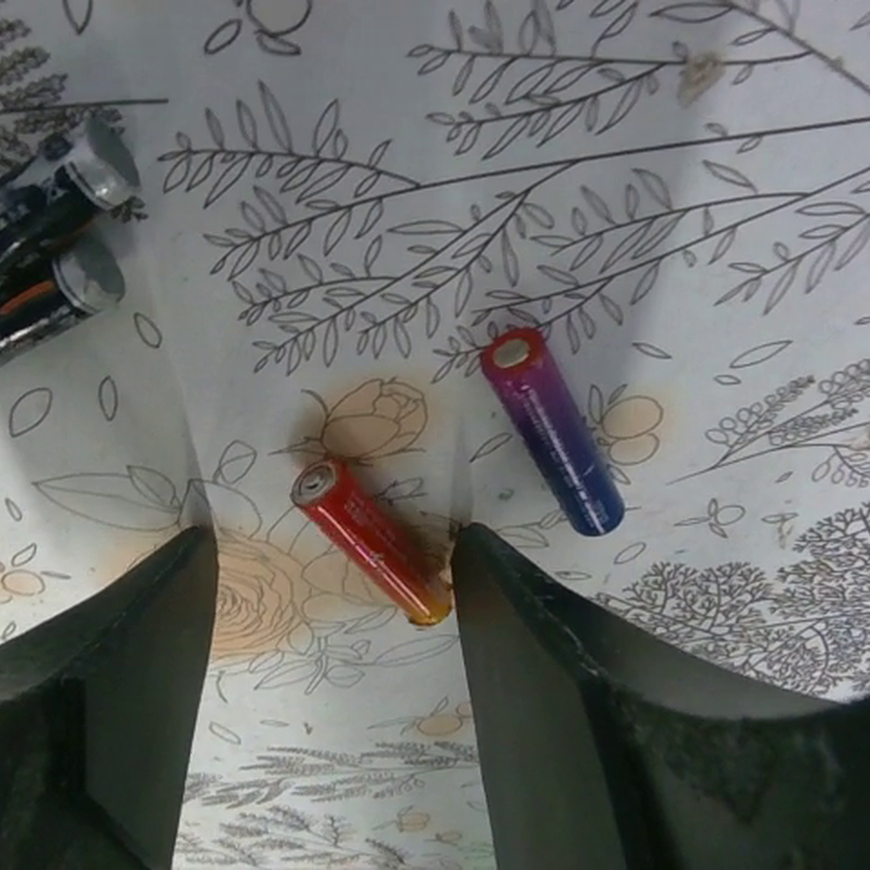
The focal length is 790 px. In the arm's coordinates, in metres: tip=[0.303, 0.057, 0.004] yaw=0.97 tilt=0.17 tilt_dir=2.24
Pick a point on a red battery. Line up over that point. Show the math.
Red battery: pixel (332, 499)
Spot straight below the gripper: (333, 540)
Gap right in the picture ≈ 0.000 m
Gap up in the picture ≈ 0.017 m
Picture right, in the arm's axes = (cos(yaw), sin(yaw)) = (cos(0.97), sin(0.97)) = (0.565, 0.825)
Picture up, in the arm's axes = (-sin(yaw), cos(yaw)) = (-0.825, 0.565)
Move = gap right × picture right + gap up × picture up = 0.000 × (0.565, 0.825) + 0.017 × (-0.825, 0.565) = (-0.014, 0.010) m
Goal = tip + move = (0.303, 0.057) + (-0.014, 0.010) = (0.289, 0.067) m
Distance to move = √((-0.014)² + 0.010²) = 0.017 m
Already lined up (within 0.02 m)? 0.017 < 0.02, so yes
